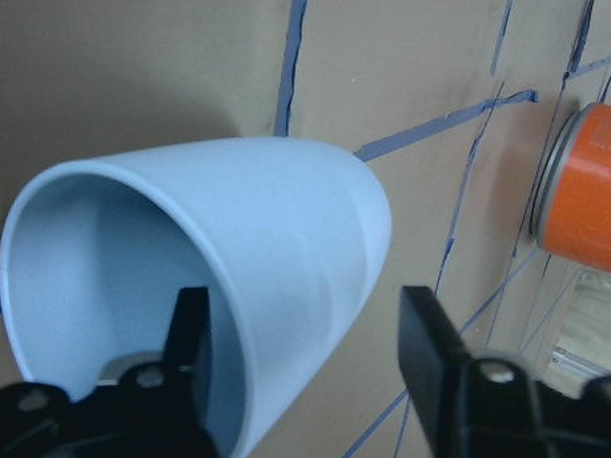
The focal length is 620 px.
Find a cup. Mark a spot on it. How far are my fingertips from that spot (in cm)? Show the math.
Where the fingertips would meet: pixel (308, 316), depth ≈ 15.9 cm
Cup: pixel (272, 221), depth ≈ 14.0 cm
Forward = object depth − fingertip depth = 14.0 − 15.9 = -1.9 cm
Right of the fingertips ≈ -1.0 cm
Down from the fingertips ≈ -2.6 cm
Total distance = √(forward² + right² + down²) = √((-1.9)² + (-1.0)² + (-2.6)²) = 3.4 cm
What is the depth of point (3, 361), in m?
0.172
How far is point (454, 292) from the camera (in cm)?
52.9
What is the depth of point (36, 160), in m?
0.160
